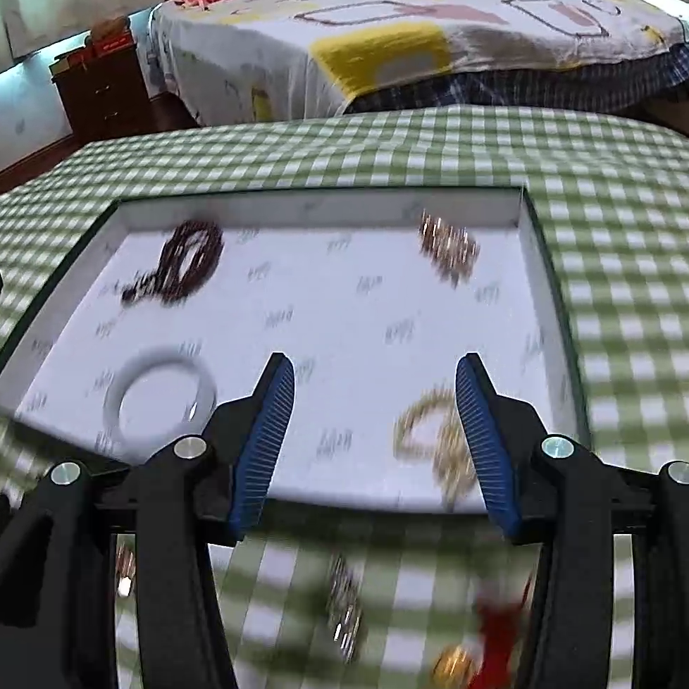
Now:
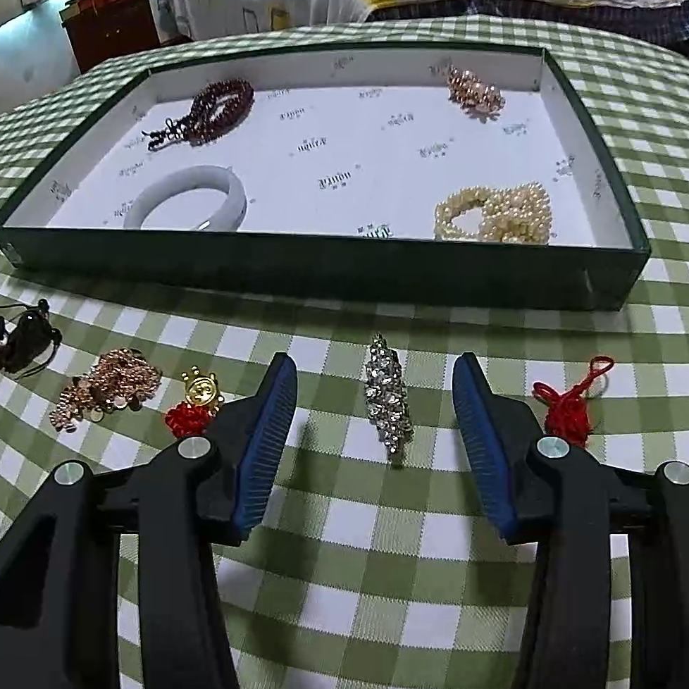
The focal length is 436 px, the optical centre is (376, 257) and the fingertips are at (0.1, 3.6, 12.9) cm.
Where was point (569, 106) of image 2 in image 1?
[543, 269]
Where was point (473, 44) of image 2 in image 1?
[446, 187]
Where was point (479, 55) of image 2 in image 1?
[452, 198]
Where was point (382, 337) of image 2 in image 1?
[343, 556]
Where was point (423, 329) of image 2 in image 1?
[379, 546]
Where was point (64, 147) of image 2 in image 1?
[42, 298]
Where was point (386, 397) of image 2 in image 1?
[345, 616]
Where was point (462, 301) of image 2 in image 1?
[416, 519]
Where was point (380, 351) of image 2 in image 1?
[339, 572]
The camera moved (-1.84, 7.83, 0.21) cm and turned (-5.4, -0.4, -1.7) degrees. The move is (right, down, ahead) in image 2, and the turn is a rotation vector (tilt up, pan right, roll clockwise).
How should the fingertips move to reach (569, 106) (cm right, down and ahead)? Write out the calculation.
In image 1: (543, 269)
Lens distortion: too large to triangulate
Estimated depth ~ 22.5 cm
Right of the camera ~ 11.3 cm
Down from the camera ~ -8.8 cm
From the fingertips = (right, down, depth) - fingertips = (11.3, -8.8, 22.5) - (0.1, 3.6, 12.9) = (11.2, -12.4, 9.6) cm
Is that point where the fingertips would close? no
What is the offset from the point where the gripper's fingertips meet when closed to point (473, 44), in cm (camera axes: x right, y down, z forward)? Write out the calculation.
In image 1: (446, 187)
Lens distortion: too large to triangulate
Estimated depth ~ 27.8 cm
Right of the camera ~ 6.9 cm
Down from the camera ~ -15.1 cm
From the fingertips = (right, down, depth) - fingertips = (6.9, -15.1, 27.8) - (0.1, 3.6, 12.9) = (6.8, -18.7, 14.9) cm
Is that point where the fingertips would close? no
